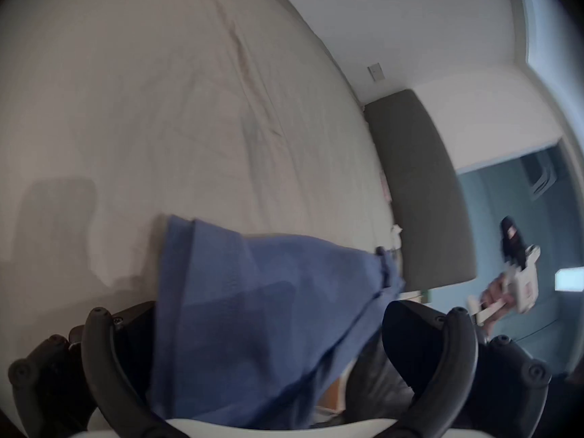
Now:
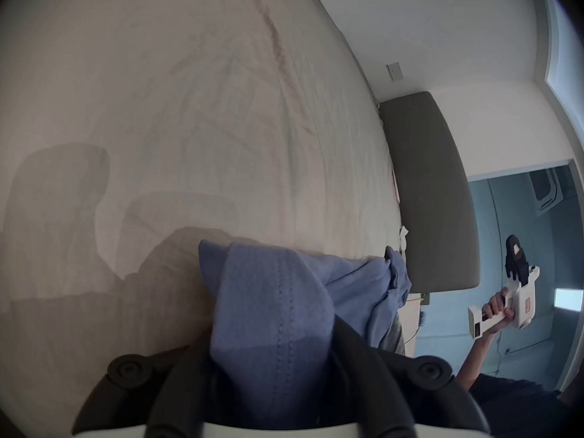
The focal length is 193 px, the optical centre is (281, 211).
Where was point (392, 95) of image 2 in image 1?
[376, 96]
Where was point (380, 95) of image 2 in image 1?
[365, 97]
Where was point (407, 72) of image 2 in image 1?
[388, 72]
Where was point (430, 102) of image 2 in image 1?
[413, 99]
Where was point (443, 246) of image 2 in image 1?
[438, 240]
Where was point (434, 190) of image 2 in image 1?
[424, 185]
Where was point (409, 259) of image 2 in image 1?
[406, 258]
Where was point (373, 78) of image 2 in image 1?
[356, 81]
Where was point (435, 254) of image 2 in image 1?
[431, 249]
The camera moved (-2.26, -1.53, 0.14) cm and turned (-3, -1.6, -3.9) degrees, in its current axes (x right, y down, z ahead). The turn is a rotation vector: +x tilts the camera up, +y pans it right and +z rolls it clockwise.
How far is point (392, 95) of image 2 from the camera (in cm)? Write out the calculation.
Match in image 1: (376, 96)
Lens distortion: too large to triangulate
Depth by eye: about 124.7 cm
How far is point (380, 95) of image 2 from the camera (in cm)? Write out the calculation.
Match in image 1: (365, 97)
Lens distortion: too large to triangulate
Depth by eye: about 128.5 cm
